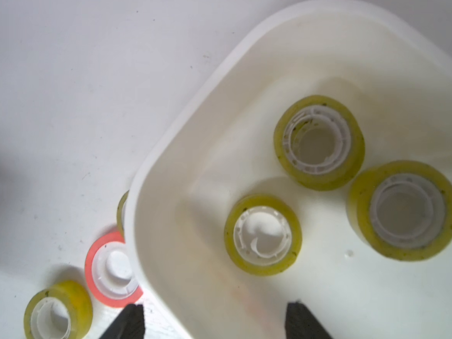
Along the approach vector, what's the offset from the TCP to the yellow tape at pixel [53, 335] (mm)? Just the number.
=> 62
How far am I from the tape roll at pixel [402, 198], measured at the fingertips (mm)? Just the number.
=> 116
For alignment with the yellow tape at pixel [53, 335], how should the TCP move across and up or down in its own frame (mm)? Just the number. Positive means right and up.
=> -124, -110
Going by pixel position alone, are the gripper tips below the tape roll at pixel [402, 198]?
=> yes
